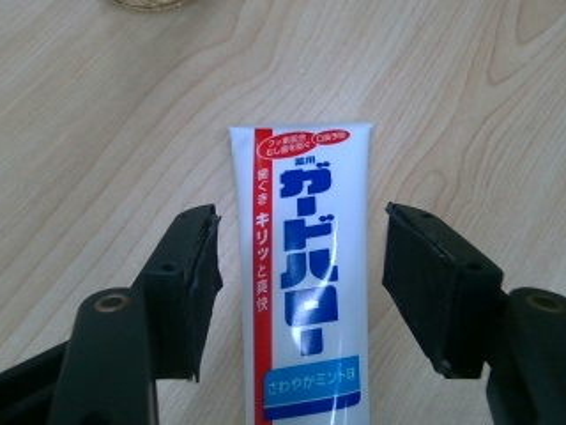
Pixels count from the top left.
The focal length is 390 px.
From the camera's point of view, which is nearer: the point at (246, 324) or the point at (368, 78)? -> The point at (246, 324).
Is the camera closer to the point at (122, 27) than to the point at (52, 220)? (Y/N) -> N.
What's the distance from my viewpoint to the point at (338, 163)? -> 153 mm.
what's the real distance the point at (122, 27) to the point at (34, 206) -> 97 mm.
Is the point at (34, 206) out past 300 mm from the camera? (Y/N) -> N.
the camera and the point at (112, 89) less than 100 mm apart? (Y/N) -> N.
